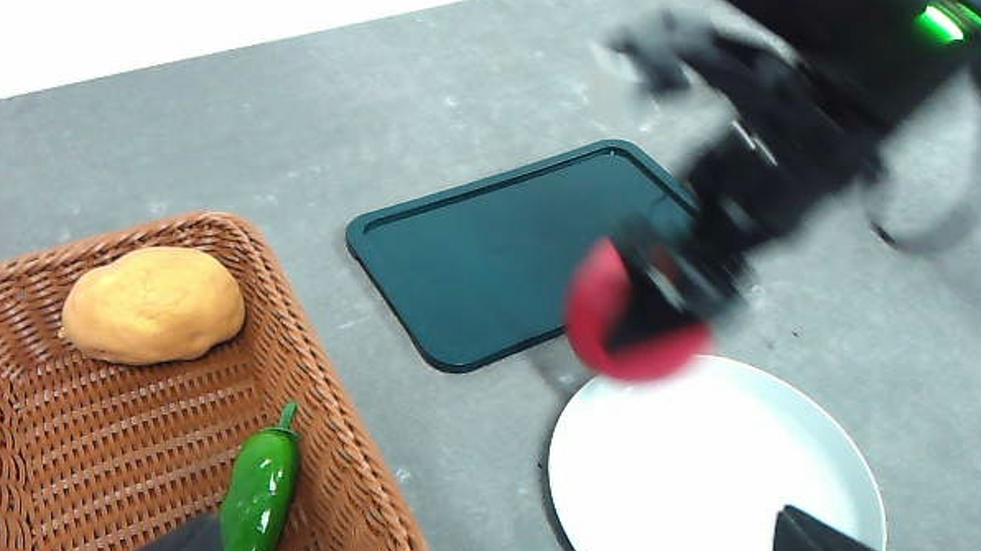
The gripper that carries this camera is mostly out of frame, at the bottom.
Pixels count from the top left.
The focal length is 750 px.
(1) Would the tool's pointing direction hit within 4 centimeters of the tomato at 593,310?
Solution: Nope.
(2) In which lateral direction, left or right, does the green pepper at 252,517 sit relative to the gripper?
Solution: Left.
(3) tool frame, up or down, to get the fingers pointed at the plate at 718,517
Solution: Down.
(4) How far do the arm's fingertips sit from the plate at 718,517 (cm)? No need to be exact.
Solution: 33 centimeters.
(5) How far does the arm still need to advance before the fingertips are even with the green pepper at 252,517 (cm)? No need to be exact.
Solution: 21 centimeters.
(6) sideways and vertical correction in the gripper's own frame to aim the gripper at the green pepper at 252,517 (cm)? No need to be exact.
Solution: 12 centimeters to the left, 13 centimeters down.
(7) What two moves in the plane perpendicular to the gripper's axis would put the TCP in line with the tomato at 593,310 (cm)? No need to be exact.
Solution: 5 centimeters to the right, 5 centimeters down.
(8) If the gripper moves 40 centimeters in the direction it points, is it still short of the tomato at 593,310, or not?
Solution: Nope.
